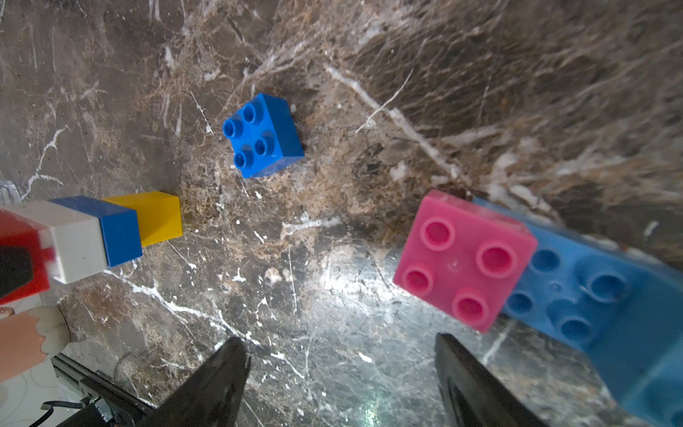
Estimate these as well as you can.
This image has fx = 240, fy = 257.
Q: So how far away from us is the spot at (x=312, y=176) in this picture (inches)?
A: Approximately 5.4 inches.
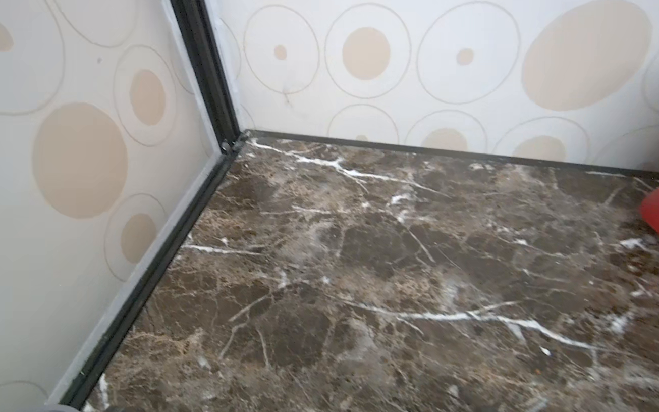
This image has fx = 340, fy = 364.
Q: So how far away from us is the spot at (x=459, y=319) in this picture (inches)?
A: Approximately 11.9 inches.
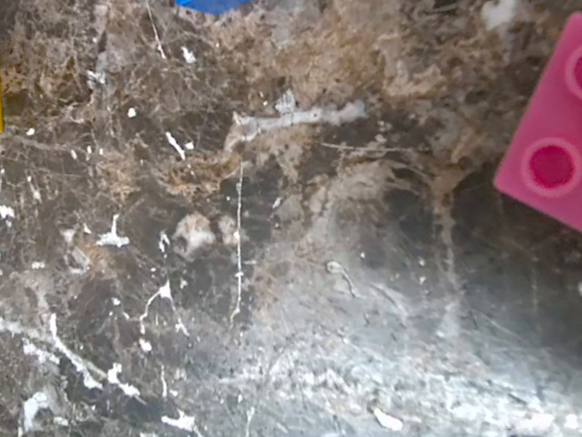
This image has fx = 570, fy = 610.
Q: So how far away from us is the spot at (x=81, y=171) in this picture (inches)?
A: Approximately 8.1 inches.
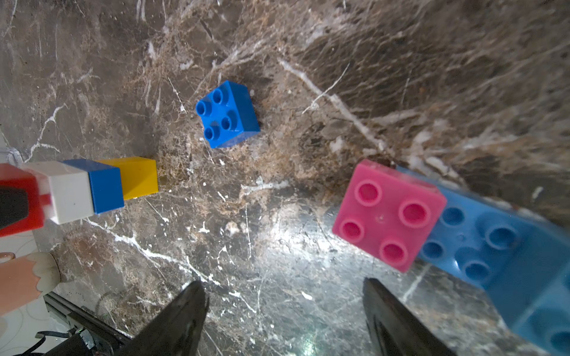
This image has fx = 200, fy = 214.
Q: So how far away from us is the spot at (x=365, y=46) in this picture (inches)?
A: Approximately 4.1 inches.
